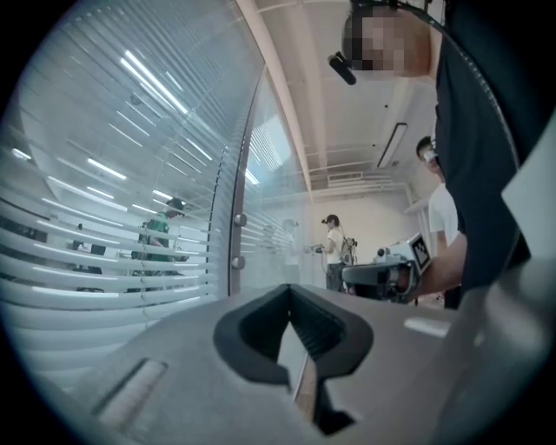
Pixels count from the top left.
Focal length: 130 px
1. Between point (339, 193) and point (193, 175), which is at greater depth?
point (339, 193)
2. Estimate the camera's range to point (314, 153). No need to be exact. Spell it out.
two hundred seventy-one centimetres
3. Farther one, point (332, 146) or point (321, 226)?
point (321, 226)
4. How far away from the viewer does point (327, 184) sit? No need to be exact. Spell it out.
three hundred twenty centimetres
